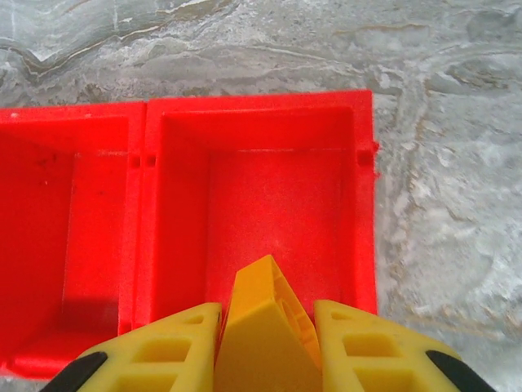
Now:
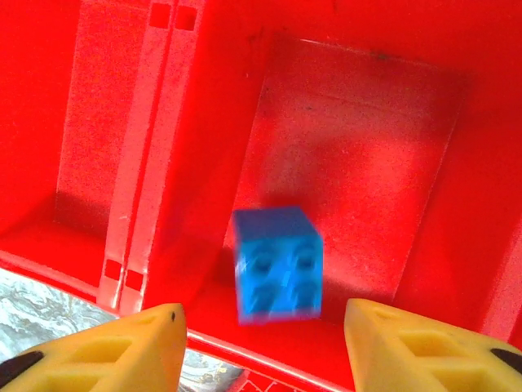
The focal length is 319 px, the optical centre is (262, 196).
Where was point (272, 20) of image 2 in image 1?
[58, 149]
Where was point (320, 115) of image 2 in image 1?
[108, 195]
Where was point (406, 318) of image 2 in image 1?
on the gripper
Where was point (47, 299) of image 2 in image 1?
out of view
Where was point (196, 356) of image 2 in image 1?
out of view
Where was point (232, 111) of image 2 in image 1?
[35, 205]
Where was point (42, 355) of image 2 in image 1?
on the gripper
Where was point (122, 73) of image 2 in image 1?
out of view
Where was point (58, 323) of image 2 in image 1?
out of view
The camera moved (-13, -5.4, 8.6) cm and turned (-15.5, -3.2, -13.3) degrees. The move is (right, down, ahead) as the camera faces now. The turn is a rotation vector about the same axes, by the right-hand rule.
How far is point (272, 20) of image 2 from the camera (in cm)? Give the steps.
In image 1: (58, 149)
Lens distortion: small
Corrected for the turn = (58, 149) rotated by (15.5, 3.2, 13.3) degrees = (91, 10)
Shift in x = 91 - 272 = -181 px
Pixels from centre = 91 - 262 = -171 px
Depth = (focal length * move right - pixels from centre * move ahead) / shift = (319 * (-13) - (-171) * 8.6) / (-181) = (-4147 - (-1470.6)) / (-181) = -2676.4 / (-181) = 14.8 cm
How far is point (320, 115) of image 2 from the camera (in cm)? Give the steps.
In image 1: (108, 195)
Lens distortion: small
Corrected for the turn = (108, 195) rotated by (15.5, 3.2, 13.3) degrees = (136, 73)
Shift in x = 136 - 320 = -184 px
Pixels from centre = 136 - 262 = -126 px
Depth = (focal length * move right - pixels from centre * move ahead) / shift = (319 * (-13) - (-126) * 8.6) / (-184) = (-4147 - (-1083.6)) / (-184) = -3063.4 / (-184) = 16.6 cm
